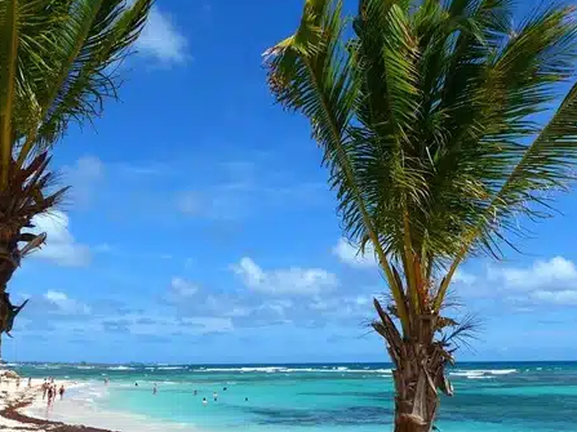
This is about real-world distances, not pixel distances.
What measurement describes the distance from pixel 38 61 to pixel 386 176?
11.8 feet

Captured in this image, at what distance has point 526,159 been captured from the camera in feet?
23.2

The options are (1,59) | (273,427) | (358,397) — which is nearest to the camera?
(1,59)

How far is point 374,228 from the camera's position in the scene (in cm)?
756

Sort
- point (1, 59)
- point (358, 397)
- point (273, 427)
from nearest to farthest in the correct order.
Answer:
point (1, 59), point (273, 427), point (358, 397)

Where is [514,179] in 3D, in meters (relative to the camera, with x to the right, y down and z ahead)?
(2.28, -0.37, 7.15)

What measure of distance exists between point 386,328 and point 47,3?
466 centimetres

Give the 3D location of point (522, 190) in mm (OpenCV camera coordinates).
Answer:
(2360, -261, 7157)

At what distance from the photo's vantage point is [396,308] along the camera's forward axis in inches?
296

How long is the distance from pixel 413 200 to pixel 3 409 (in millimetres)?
30293

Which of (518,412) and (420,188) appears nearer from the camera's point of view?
(420,188)

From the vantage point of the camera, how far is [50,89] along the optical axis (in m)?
7.39

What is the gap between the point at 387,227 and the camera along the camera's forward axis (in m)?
7.48

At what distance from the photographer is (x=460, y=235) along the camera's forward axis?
7.35 meters

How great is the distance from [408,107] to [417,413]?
306 centimetres

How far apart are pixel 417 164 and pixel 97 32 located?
3.60 m

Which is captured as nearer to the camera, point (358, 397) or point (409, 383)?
point (409, 383)

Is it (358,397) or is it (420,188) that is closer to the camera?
(420,188)

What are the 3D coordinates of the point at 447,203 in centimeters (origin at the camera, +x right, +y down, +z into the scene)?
(162, -13, 729)

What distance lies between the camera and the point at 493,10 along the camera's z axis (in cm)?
735

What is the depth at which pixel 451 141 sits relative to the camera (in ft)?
24.1

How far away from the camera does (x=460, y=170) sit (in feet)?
23.8

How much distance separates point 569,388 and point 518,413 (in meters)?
26.3
